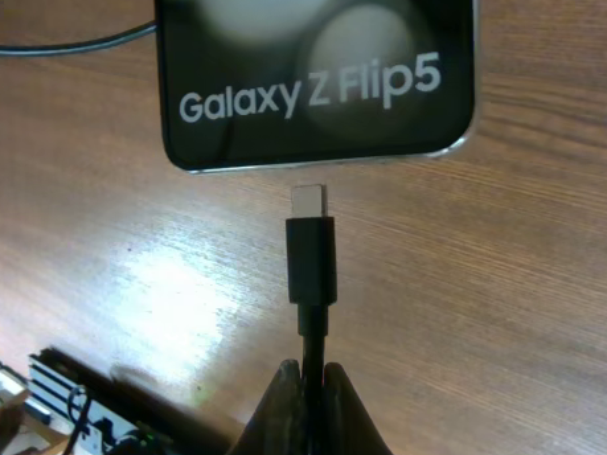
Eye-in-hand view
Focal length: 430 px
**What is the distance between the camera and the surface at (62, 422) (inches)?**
Its depth is about 18.8 inches.

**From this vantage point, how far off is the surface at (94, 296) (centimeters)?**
Depth: 46.0 centimeters.

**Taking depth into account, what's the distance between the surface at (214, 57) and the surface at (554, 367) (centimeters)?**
Roughly 27.7 centimeters in a straight line.

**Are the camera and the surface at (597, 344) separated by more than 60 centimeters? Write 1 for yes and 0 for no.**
0

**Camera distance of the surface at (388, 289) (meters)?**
About 0.307 meters from the camera.

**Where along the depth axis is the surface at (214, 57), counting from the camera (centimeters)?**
The surface at (214, 57) sits about 9.2 centimeters away.

